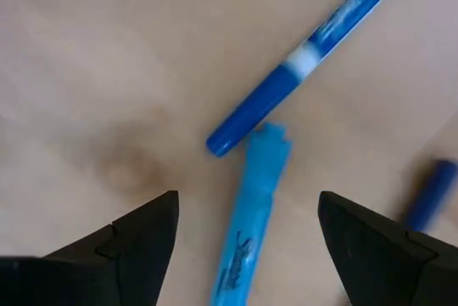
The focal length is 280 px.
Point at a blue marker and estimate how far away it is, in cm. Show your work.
Location: (294, 69)
Edge pixels: (282, 62), (301, 82)
Span in the image = sqrt((301 - 282)^2 + (82 - 62)^2) = 28 px
Actual span: about 1.2 cm
Distance = focal length * actual span / span in the image = 280 * 1.2 / 28 = 12.0 cm
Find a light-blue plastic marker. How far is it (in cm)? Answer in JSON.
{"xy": [268, 150], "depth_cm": 12.1}
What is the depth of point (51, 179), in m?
0.13
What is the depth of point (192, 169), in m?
0.13
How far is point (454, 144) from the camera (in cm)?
13.2
